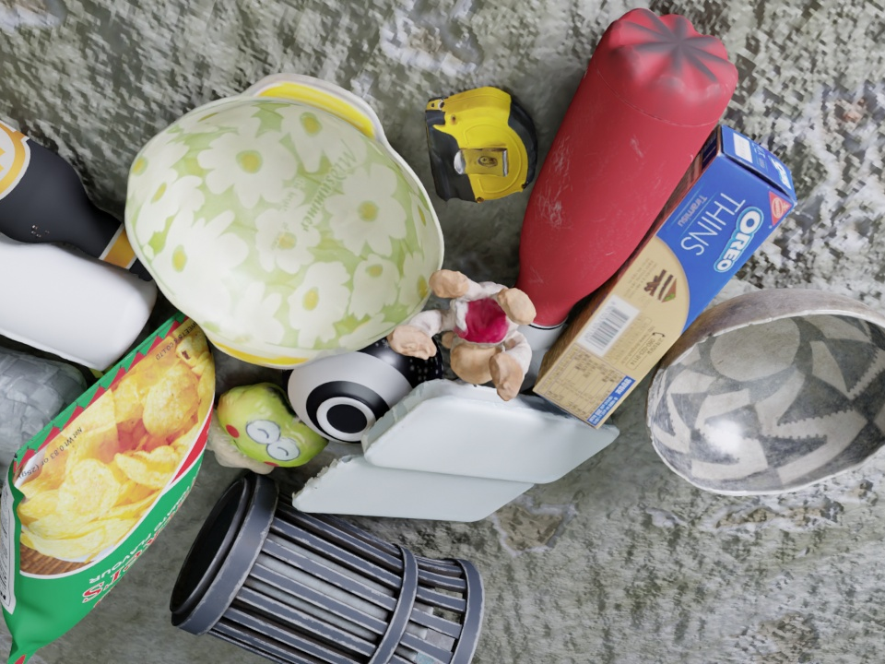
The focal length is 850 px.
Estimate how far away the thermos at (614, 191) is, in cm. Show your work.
Edges: (719, 38), (534, 325)
Physical span across the view ≈ 20.5 cm
Span in pixels = √((719 - 534)² + (325 - 38)²) = 341 px
Depth = focal length · physical span / span in pixels = 850 · 20.5 / 341 = 51.1 cm
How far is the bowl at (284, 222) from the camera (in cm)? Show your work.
Edges: (206, 104), (368, 345)
Physical span across the view ≈ 18.1 cm
Span in pixels = √((368 - 206)² + (345 - 104)²) = 290 px
Depth = focal length · physical span / span in pixels = 850 · 18.1 / 290 = 53.1 cm
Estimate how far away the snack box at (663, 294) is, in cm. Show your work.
Edges: (766, 149), (568, 413)
Physical span across the view ≈ 21.1 cm
Span in pixels = √((766 - 568)² + (413 - 149)²) = 330 px
Depth = focal length · physical span / span in pixels = 850 · 21.1 / 330 = 54.3 cm
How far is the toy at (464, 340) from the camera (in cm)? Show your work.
Edges: (390, 332), (520, 391)
Physical span across the view ≈ 9.0 cm
Span in pixels = √((520 - 390)² + (391 - 332)²) = 143 px
Depth = focal length · physical span / span in pixels = 850 · 9.0 / 143 = 53.5 cm
